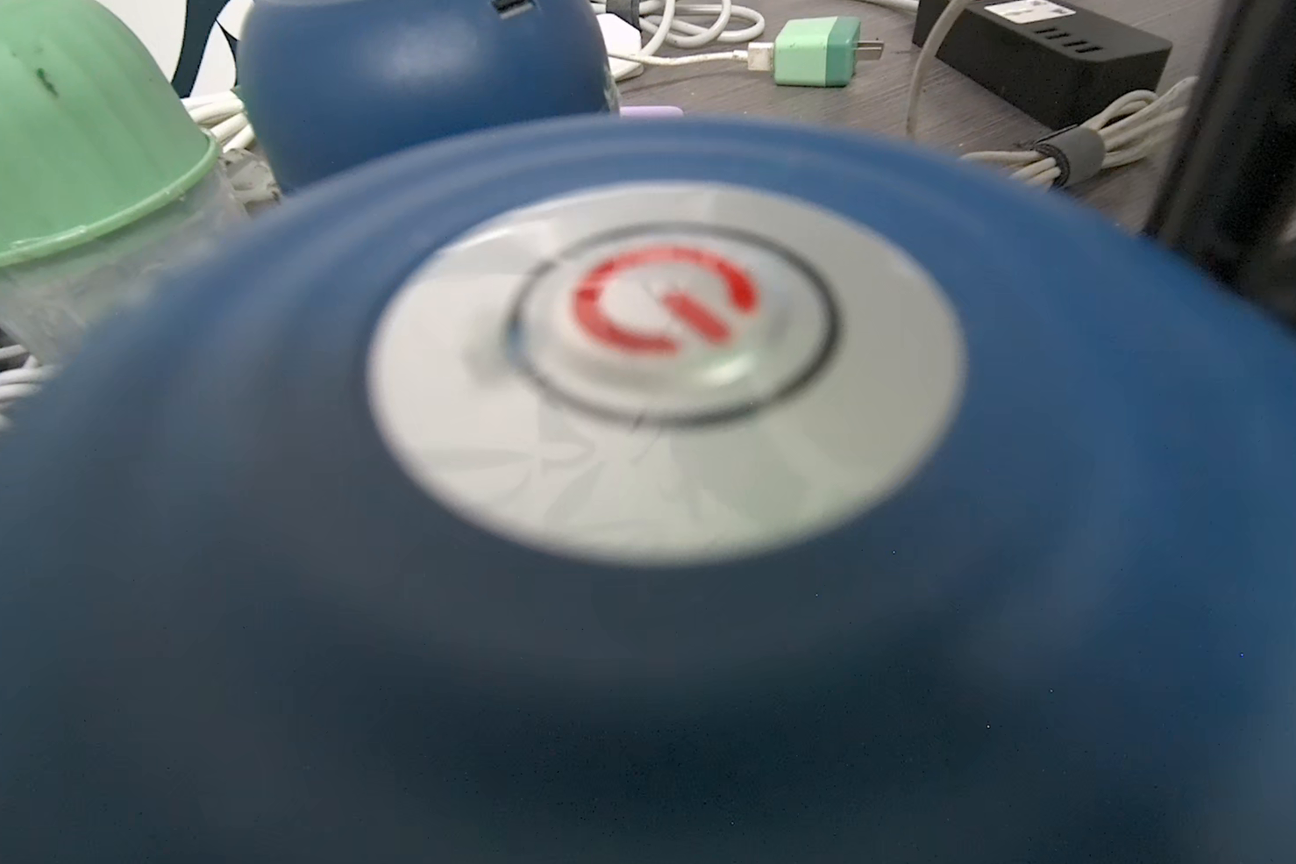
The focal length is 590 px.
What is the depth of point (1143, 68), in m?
0.270
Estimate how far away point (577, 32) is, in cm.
12.7
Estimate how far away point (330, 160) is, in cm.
12.3
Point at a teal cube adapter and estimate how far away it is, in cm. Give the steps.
Pixel: (814, 56)
Edge pixels: (748, 51), (881, 51)
Size in the image = 881 - 748 = 133 px
True size ≈ 8.4 cm
Distance = focal length * true size / size in the image = 590 * 8.4 / 133 = 37.3 cm
